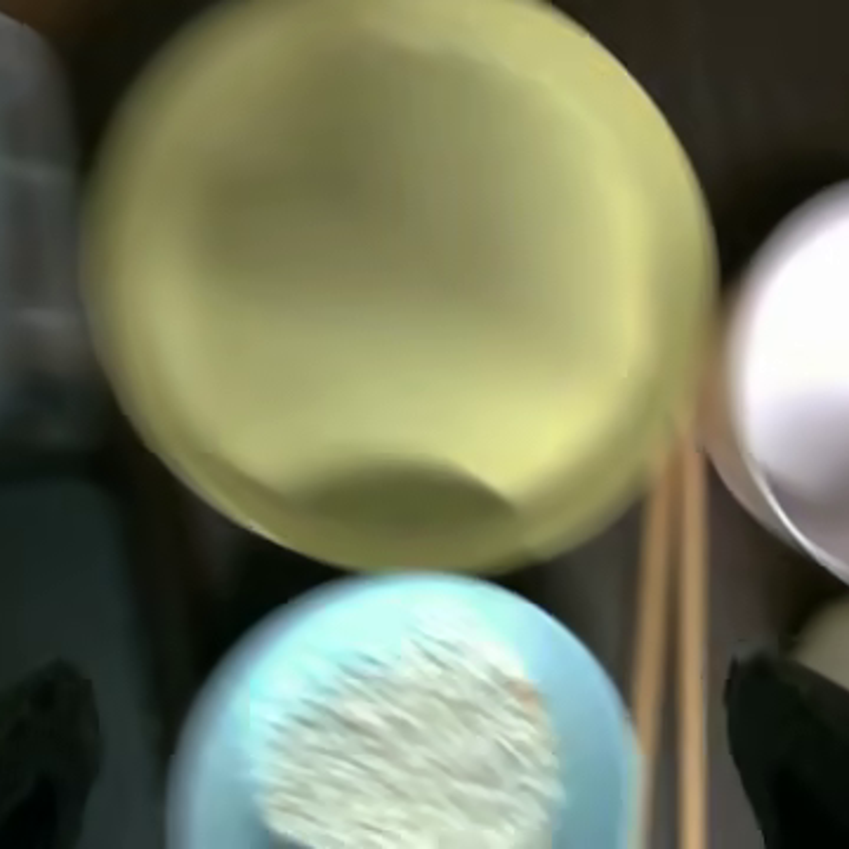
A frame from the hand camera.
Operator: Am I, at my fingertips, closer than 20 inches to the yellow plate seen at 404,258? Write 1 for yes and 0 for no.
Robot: 1
